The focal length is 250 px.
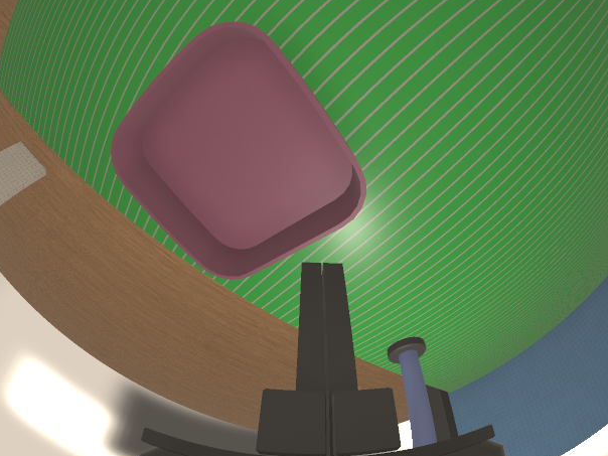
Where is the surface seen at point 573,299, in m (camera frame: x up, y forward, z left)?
(-0.227, 0.435, -0.867)

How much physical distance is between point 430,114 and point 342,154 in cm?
11.5

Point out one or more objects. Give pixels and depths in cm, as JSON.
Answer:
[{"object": "bin", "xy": [237, 154], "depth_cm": 27.2}]

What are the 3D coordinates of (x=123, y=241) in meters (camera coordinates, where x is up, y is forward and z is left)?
(-0.079, 1.254, 1.114)

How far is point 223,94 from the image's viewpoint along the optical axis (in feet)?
0.769

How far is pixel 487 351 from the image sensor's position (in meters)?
0.536

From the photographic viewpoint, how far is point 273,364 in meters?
1.912

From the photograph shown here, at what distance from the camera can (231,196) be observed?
0.301 m

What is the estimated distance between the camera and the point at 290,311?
419 millimetres

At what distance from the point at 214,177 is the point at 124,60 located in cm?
20.5

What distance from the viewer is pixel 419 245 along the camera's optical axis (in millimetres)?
335

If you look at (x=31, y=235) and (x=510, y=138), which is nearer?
(x=510, y=138)

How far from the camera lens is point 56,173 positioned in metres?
1.001

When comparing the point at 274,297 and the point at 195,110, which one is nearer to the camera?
the point at 195,110

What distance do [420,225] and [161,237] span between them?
38.3cm

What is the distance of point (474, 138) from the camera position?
0.811 ft

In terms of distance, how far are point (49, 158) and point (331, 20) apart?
1823 millimetres

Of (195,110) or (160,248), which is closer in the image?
(195,110)
